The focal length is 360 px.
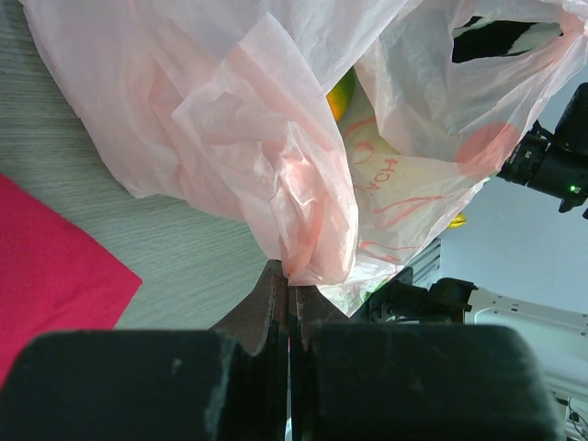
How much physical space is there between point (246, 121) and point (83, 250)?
0.602 ft

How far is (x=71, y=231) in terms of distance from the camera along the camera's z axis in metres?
0.23

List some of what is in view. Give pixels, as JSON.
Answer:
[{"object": "film", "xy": [276, 138]}]

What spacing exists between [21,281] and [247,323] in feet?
0.67

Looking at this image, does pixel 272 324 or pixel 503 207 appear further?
pixel 503 207

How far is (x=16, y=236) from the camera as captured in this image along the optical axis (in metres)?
0.21

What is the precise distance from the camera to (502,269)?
858 millimetres

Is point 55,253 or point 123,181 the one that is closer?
point 55,253

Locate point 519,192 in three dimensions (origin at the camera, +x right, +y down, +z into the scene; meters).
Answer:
(0.500, -0.067, 0.796)

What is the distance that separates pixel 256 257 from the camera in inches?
15.73

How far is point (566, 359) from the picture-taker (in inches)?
30.91

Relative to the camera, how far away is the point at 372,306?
2.073ft

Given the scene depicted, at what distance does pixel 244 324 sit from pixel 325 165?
0.06 metres

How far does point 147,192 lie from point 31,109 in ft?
0.29

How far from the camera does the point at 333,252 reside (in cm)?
11.7

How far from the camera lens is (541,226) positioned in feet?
2.57

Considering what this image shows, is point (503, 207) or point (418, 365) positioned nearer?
point (418, 365)

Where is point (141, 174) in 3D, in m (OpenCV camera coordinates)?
(-0.106, -0.034, 0.250)
